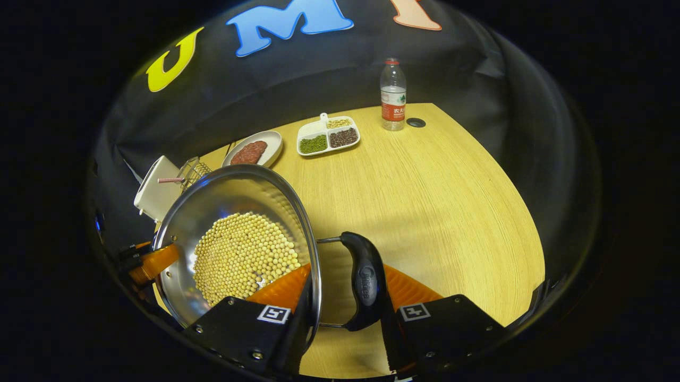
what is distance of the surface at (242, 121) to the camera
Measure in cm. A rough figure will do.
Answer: 49cm
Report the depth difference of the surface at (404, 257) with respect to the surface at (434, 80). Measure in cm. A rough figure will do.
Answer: -16cm
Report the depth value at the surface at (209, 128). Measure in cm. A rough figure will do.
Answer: 46cm
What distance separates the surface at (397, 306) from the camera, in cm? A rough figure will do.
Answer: 7cm
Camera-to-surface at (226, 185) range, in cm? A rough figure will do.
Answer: 19cm
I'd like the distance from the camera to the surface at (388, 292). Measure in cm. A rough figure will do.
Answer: 9cm
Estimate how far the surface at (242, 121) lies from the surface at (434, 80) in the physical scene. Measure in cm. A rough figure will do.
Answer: 70cm
